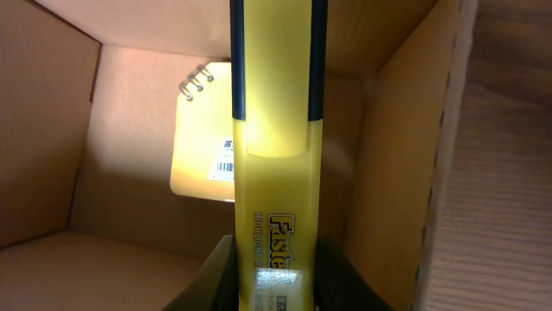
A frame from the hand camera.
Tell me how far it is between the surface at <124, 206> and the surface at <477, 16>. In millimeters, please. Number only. 253
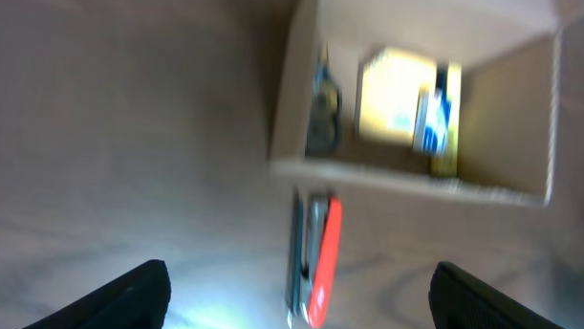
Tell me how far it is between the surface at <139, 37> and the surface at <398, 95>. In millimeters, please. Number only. 229
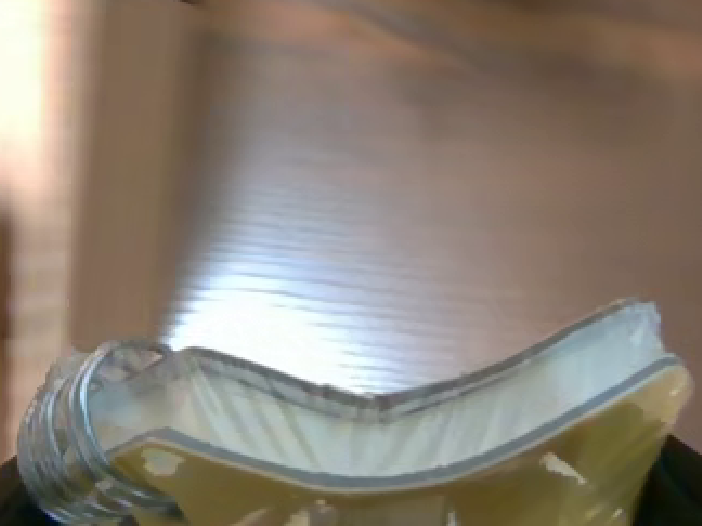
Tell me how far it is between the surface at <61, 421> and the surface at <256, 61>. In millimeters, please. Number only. 185
